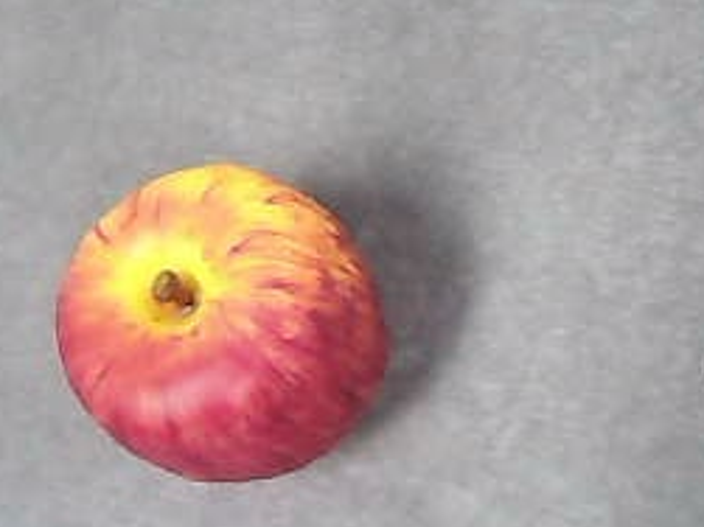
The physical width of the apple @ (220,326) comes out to 7.2 cm.
